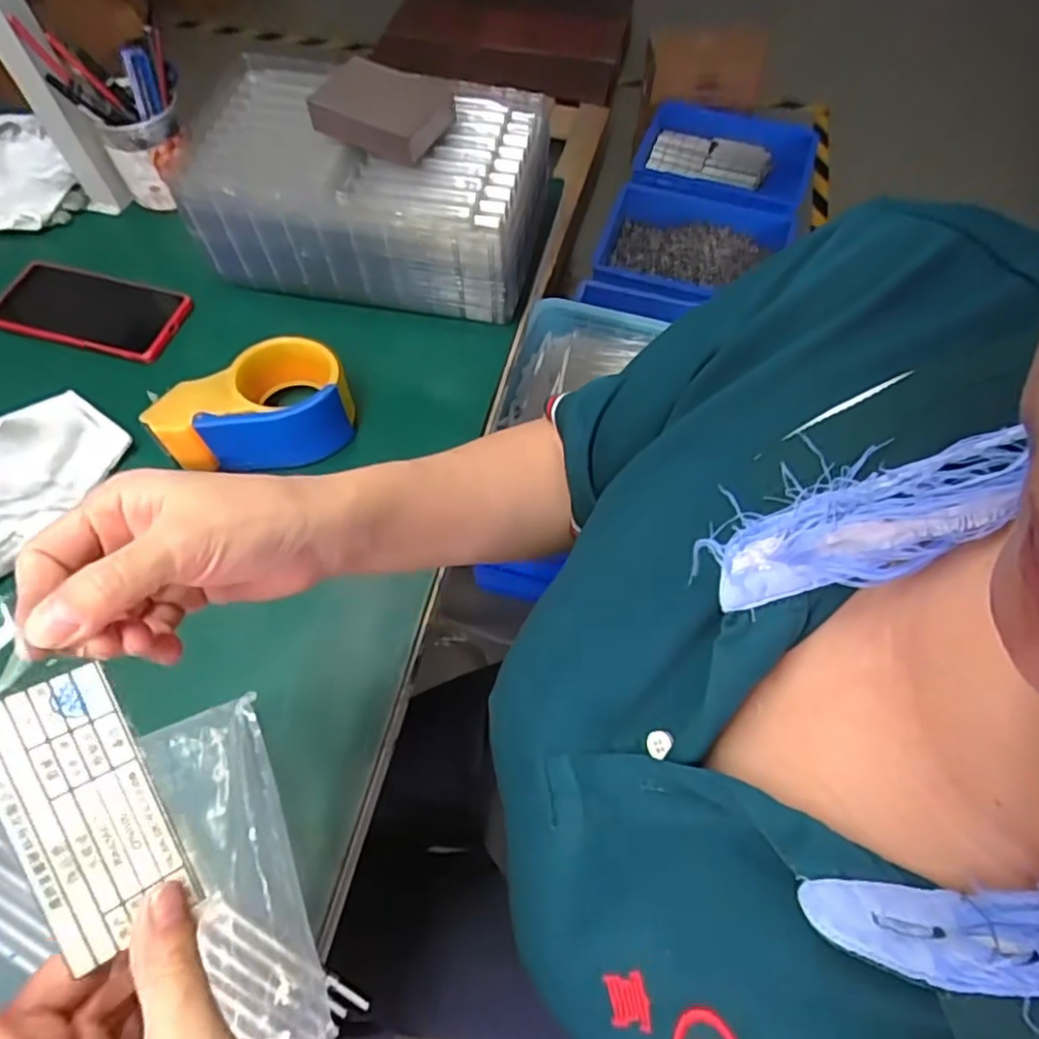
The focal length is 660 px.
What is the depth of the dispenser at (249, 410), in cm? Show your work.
Opposite edges: (170, 455), (343, 367)
Real size ≈ 15.0 cm
Size in pixels = √((343 - 170)² + (455 - 367)²) = 194 px
Distance = focal length · real size / size in pixels = 660 · 15.0 / 194 = 51.0 cm
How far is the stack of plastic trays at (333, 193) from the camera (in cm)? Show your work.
Opposite edges: (178, 159), (542, 211)
Real size ≈ 32.7 cm
Size in pixels = √((542 - 178)² + (211 - 159)²) = 368 px
Distance = focal length · real size / size in pixels = 660 · 32.7 / 368 = 58.6 cm
